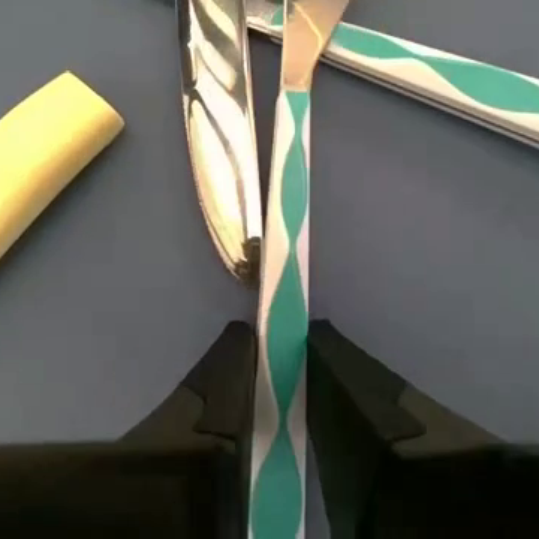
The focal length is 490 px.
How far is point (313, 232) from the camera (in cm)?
10.4
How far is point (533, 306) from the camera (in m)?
0.10
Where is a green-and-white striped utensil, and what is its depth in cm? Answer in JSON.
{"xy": [283, 225], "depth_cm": 9.6}
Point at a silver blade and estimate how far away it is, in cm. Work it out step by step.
Pixel: (217, 150)
Edge pixels: (187, 141), (254, 136)
Apparent size = √((254 − 187)² + (141 − 136)²) = 67 px
Actual size ≈ 1.3 cm
Depth = focal length × actual size / apparent size = 490 × 1.3 / 67 = 9.5 cm
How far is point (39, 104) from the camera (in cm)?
9.8
